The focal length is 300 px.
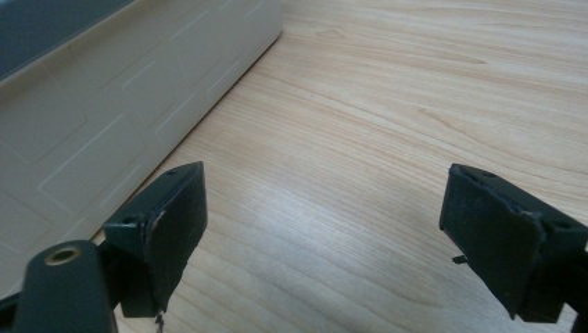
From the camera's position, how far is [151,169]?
0.147 metres

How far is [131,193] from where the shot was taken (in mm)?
140

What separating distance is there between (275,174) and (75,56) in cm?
8.8

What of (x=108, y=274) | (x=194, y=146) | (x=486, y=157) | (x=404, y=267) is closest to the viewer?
(x=108, y=274)

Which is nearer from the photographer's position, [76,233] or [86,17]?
[86,17]

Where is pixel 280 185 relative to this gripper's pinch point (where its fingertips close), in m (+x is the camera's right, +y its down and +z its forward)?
(-0.015, 0.002, 0.029)

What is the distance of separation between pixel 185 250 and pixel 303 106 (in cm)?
11.6

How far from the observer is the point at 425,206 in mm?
129

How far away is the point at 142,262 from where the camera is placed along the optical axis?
0.062 m

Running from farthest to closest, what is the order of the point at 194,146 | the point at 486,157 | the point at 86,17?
1. the point at 194,146
2. the point at 486,157
3. the point at 86,17

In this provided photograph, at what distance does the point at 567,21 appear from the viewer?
0.204 metres

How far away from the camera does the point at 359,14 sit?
0.771 feet

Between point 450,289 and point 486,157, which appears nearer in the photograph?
point 450,289

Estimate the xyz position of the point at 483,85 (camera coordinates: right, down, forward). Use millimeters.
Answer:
(109, -47, 173)

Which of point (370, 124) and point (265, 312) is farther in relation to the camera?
point (370, 124)

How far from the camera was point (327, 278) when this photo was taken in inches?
4.47

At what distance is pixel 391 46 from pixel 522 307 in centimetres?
17.9

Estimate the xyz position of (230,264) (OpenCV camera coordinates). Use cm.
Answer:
(-2.5, 3.9, 12.0)

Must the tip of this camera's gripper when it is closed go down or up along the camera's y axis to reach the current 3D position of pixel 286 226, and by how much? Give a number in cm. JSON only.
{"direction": "down", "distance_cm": 1.9}

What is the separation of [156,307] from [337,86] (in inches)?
6.01

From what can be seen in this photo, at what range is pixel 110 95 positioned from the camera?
11.3 cm

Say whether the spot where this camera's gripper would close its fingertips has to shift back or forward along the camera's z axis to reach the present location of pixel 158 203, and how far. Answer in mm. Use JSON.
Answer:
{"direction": "back", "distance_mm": 44}

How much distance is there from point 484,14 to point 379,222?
19.5cm

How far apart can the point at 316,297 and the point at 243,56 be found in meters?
0.143

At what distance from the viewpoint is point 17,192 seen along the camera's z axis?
3.77 inches

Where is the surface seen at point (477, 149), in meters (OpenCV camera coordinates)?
(0.089, -0.008, 0.145)

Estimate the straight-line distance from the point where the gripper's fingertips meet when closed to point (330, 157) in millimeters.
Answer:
40
